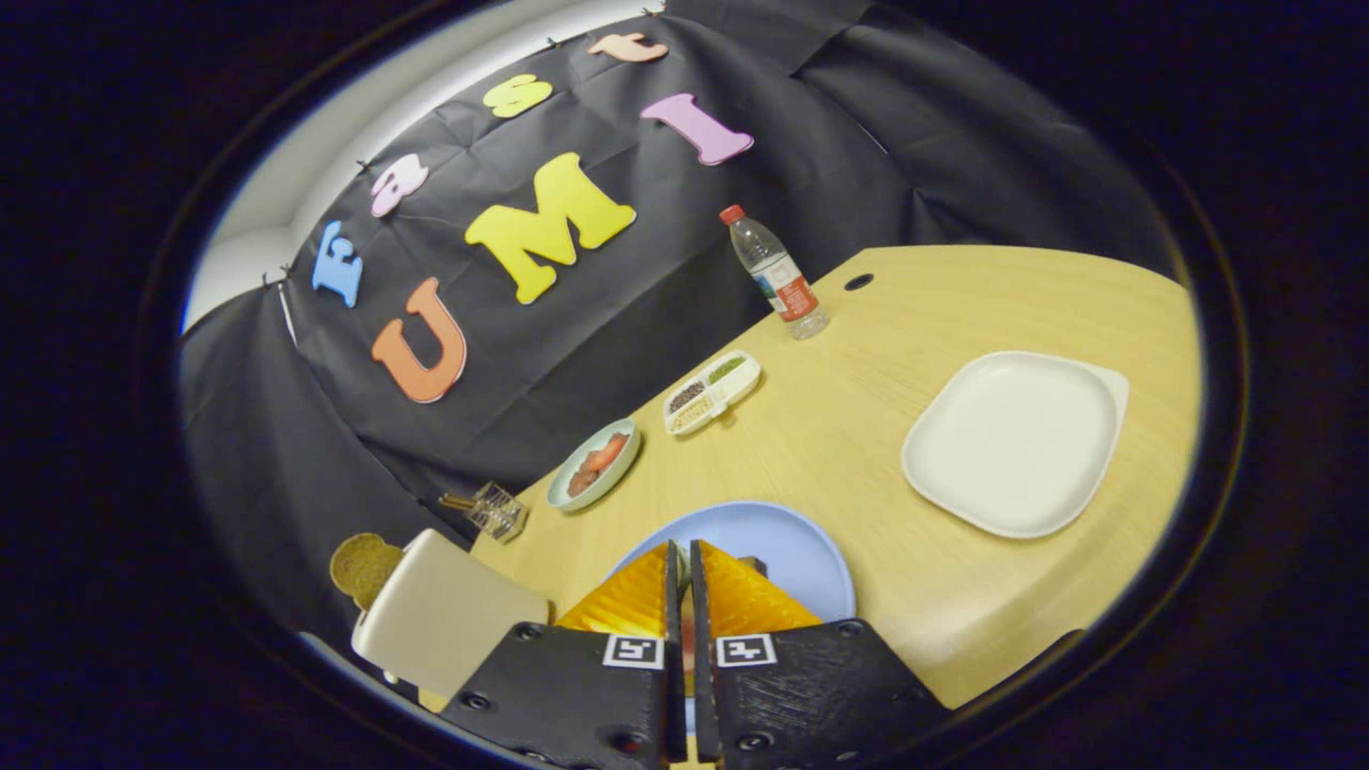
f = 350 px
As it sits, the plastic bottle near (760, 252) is 0.222 meters tall.
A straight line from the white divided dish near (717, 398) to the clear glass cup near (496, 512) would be 0.473 meters long.
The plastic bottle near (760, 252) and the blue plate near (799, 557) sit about 0.402 meters from each other.
